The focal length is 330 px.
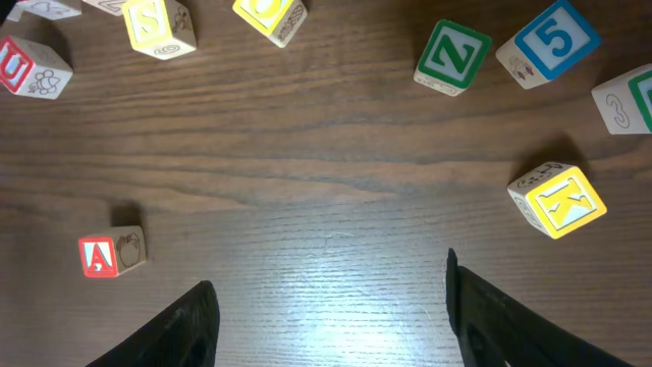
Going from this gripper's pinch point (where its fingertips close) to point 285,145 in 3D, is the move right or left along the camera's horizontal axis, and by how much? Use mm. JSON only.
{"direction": "left", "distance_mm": 26}

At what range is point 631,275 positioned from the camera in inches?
7.93

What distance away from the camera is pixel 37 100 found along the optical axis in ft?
0.875

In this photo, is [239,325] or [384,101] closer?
[384,101]

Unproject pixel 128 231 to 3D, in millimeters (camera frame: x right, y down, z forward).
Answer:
(-148, 38, 251)

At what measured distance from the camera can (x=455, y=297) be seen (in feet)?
0.291

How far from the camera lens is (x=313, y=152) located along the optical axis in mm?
229

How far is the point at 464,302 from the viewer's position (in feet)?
0.274

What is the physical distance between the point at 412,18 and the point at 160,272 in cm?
26.4

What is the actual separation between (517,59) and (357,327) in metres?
0.201

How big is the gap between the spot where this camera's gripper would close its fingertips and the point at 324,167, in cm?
14.2

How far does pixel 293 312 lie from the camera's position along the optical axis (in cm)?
24.8

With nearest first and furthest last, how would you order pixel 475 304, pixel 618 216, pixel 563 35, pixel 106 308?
1. pixel 475 304
2. pixel 563 35
3. pixel 618 216
4. pixel 106 308

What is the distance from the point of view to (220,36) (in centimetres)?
23.1

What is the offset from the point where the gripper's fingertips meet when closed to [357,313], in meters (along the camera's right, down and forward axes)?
(0.025, 0.060, 0.144)

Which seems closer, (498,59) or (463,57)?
(463,57)

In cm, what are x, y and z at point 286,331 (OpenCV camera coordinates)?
(-2.7, 11.4, 25.1)

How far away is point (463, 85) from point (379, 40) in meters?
0.065

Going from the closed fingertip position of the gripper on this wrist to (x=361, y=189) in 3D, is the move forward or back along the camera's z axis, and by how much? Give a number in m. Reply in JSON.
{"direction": "forward", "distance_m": 0.132}

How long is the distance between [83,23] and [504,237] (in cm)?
34.2

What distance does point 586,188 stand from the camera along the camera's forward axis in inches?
6.80

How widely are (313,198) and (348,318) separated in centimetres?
9.2

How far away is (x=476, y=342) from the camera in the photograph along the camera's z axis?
8.1cm

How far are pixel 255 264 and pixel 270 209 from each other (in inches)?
1.76

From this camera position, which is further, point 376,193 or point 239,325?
point 239,325

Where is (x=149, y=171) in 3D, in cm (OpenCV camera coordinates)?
(-13.5, -0.8, 25.5)

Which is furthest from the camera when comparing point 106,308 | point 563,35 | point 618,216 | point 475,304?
point 106,308
